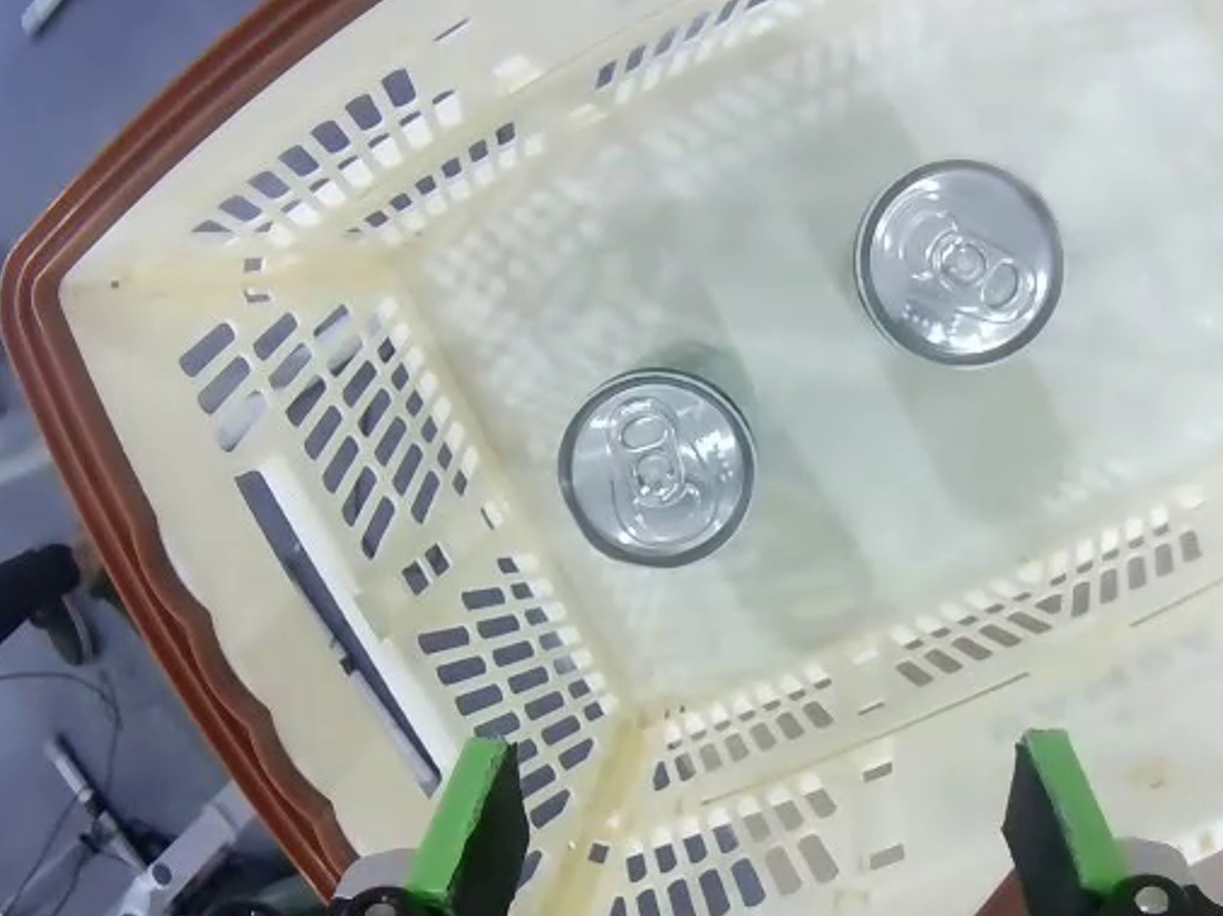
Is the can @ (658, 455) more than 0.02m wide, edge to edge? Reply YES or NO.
YES
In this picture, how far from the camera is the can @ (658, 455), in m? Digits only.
0.220
